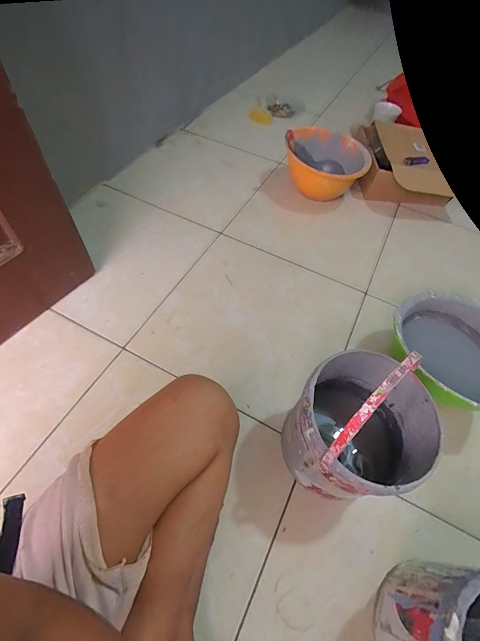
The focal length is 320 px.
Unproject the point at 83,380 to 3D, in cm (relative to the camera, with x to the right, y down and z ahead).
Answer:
(-29.9, 11.5, 60.8)

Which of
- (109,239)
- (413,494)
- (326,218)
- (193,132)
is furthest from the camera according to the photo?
(193,132)

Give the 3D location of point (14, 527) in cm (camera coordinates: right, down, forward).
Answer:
(-25.6, 23.5, 36.2)

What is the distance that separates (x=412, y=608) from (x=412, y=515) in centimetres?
16.6

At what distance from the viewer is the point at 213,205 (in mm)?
985

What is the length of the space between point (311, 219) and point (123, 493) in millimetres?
856

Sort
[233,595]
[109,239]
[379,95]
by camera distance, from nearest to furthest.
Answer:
[233,595]
[109,239]
[379,95]

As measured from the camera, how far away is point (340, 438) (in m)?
0.342

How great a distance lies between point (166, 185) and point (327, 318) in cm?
63.5

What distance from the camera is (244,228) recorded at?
3.001ft

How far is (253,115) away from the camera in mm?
1392

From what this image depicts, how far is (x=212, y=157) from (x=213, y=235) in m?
0.342

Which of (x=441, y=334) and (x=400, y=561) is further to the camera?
(x=441, y=334)

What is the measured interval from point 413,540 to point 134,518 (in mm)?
434

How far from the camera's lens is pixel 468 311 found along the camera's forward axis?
621 mm

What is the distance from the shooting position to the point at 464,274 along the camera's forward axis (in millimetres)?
865

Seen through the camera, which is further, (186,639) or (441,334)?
(441,334)

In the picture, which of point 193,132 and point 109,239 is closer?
point 109,239

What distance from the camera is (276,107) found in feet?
4.633

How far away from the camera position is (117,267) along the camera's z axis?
76.8 centimetres

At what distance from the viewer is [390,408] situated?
0.507 m

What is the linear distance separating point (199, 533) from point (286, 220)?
81.6cm

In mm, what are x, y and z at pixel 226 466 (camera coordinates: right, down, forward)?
(-17, 178, 390)
